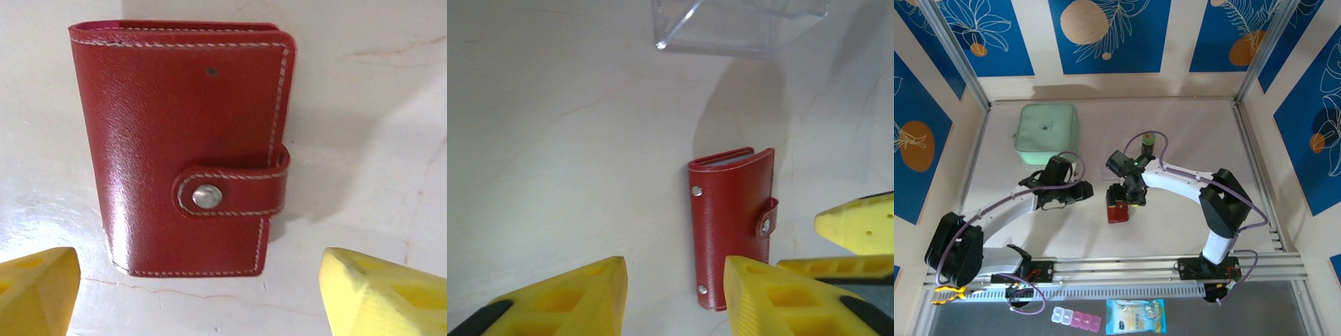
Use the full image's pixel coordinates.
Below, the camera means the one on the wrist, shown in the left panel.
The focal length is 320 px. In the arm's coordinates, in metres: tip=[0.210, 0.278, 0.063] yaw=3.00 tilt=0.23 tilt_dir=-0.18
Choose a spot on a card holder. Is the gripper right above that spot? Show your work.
Card holder: at (180, 141)
Going straight down, the gripper lands at: (215, 216)
Gap right in the image ≈ -0.011 m
Gap up in the image ≈ 0.028 m
Image right, in the arm's axes = (cos(yaw), sin(yaw)) = (cos(3.00), sin(3.00)) = (-0.990, 0.141)
Image up, in the arm's axes = (-sin(yaw), cos(yaw)) = (-0.141, -0.990)
Move = gap right × image right + gap up × image up = -0.011 × (-0.990, 0.141) + 0.028 × (-0.141, -0.990) = (0.007, -0.029) m
New position = tip + move = (0.210, 0.278) + (0.007, -0.029) = (0.217, 0.249) m
Length of the move = √(0.007² + (-0.029)²) = 0.030 m
Lined up (within 0.02 m)? 0.030 ≥ 0.02, so no
